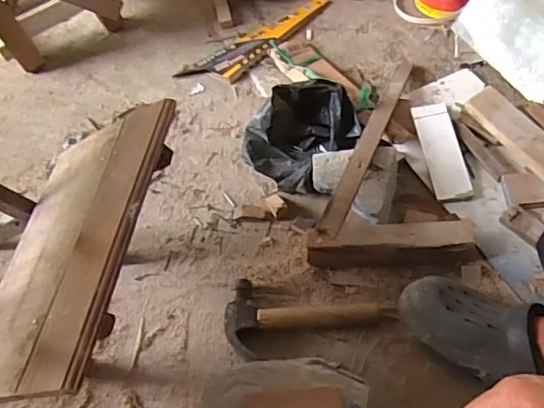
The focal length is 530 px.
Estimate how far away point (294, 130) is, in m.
0.82
